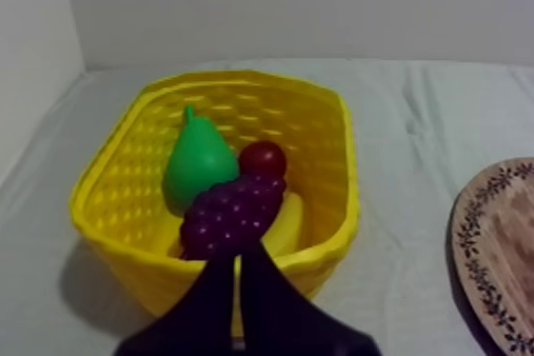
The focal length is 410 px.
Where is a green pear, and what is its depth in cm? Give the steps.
Pixel: (198, 165)
Opposite edges: (163, 175), (221, 135)
Span in pixels = √((221 - 163)² + (175 - 135)²) = 70 px
Actual span ≈ 6.5 cm
Distance from the camera = focal length · actual span / span in pixels = 410 · 6.5 / 70 = 38.1 cm
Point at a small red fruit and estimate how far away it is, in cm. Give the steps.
Pixel: (261, 157)
Opposite edges: (239, 154), (286, 162)
Span in pixels = √((286 - 239)² + (162 - 154)²) = 48 px
Actual span ≈ 4.5 cm
Distance from the camera = focal length · actual span / span in pixels = 410 · 4.5 / 48 = 38.4 cm
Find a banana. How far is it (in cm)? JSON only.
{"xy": [292, 223], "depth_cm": 32.7}
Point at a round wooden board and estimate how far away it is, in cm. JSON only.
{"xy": [532, 256], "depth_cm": 27.9}
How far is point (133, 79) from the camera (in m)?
0.618
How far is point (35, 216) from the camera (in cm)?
40.0
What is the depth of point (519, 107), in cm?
45.9
